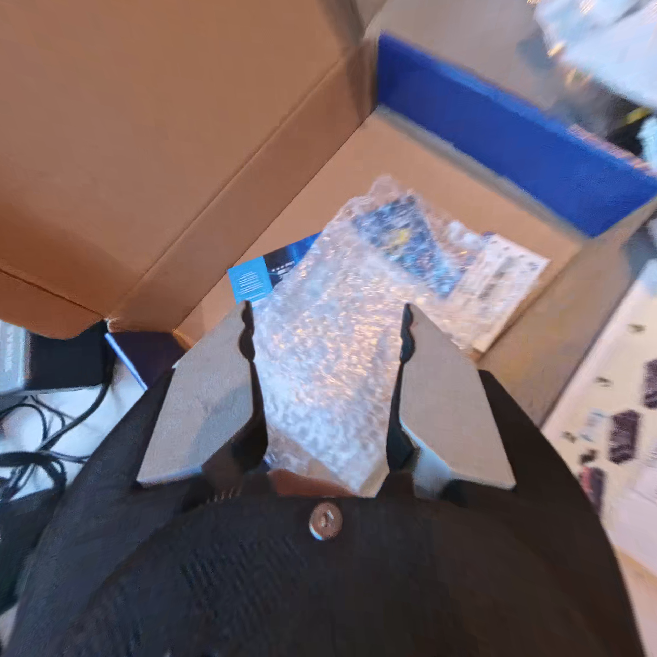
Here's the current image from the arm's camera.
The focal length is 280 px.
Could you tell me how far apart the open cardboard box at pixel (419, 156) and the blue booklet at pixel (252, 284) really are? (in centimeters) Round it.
19 centimeters

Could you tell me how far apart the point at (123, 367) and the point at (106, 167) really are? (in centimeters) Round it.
19 centimeters

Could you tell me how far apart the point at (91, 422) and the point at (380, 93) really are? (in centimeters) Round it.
42 centimeters

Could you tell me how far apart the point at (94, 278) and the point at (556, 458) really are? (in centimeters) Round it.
28 centimeters

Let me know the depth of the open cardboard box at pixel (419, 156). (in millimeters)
249 millimeters

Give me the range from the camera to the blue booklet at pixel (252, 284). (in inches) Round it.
10 inches

